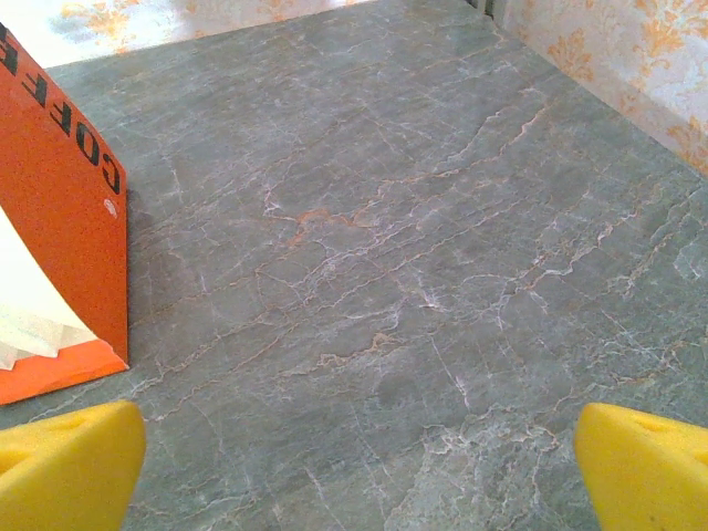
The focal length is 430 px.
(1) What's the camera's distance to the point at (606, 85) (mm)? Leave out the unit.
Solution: 343
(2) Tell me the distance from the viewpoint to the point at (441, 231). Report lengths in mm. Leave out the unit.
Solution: 216
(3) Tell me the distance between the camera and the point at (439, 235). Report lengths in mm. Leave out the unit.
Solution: 214
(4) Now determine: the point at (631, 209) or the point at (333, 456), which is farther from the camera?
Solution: point at (631, 209)
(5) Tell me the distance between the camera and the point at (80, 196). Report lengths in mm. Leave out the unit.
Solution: 187
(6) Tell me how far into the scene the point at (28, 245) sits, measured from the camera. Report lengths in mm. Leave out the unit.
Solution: 140
